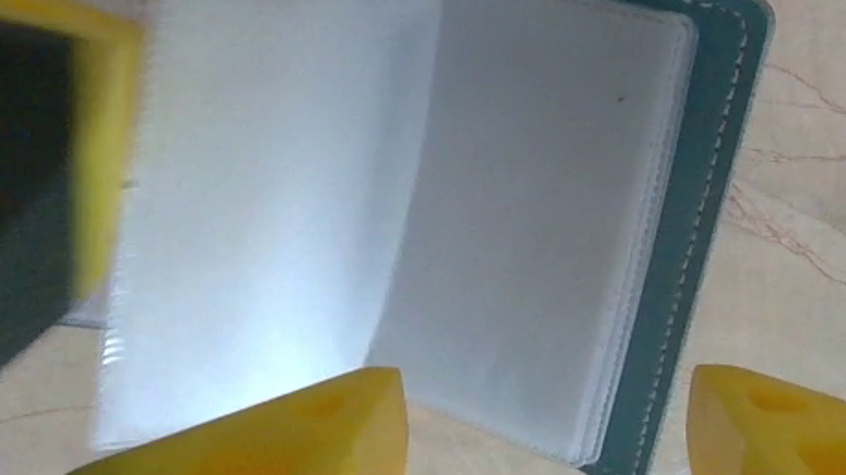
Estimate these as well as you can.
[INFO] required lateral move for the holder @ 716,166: right
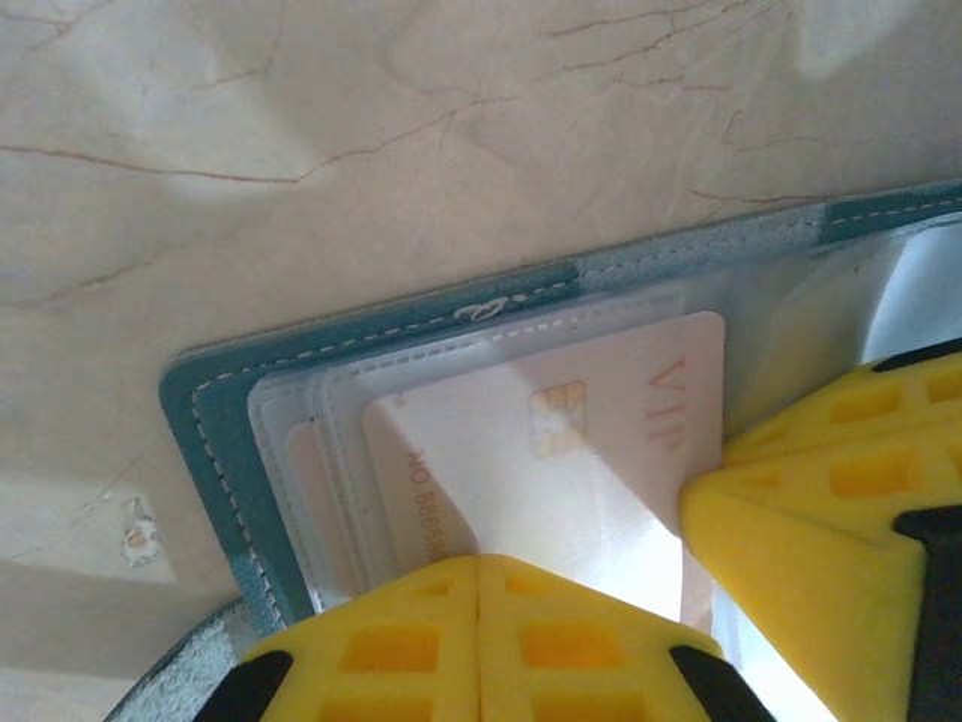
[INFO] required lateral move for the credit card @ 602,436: right
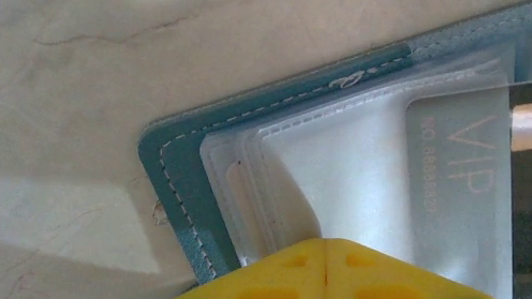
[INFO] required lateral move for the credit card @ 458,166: right
